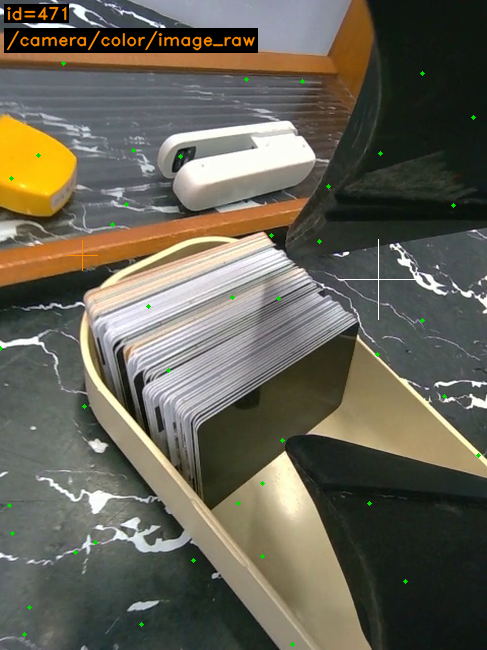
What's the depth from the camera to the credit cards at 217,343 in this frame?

It's roughly 140 mm from the lens.

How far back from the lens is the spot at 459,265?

It's 313 mm away.

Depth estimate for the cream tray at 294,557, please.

I'd estimate 160 mm.

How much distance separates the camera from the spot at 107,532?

147 mm from the camera.

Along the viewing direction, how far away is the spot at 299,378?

Roughly 155 mm from the viewpoint.

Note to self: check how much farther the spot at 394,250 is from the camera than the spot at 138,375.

Close to 168 mm.

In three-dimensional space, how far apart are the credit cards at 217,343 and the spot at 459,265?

Close to 253 mm.

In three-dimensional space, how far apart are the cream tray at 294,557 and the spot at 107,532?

74 mm or so.

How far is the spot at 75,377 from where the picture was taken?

It's 174 mm away.

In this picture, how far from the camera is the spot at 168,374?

I'd estimate 129 mm.

